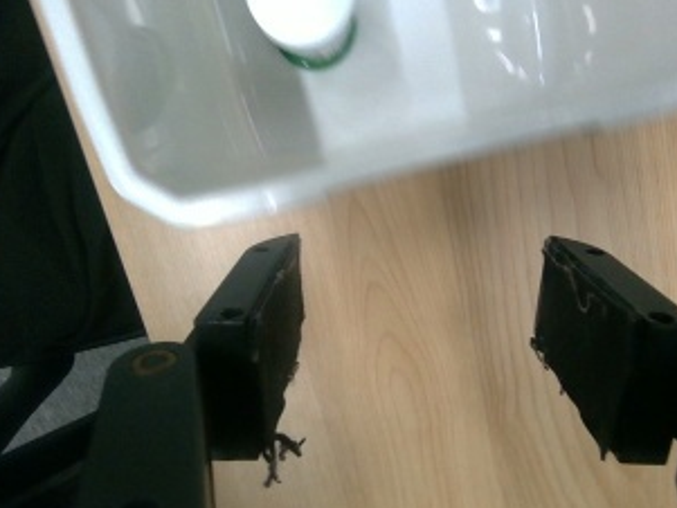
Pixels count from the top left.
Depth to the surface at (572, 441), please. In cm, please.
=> 28.0
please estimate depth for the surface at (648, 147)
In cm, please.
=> 24.4
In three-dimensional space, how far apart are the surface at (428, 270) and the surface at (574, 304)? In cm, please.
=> 17.2
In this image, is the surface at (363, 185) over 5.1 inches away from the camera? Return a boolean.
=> True
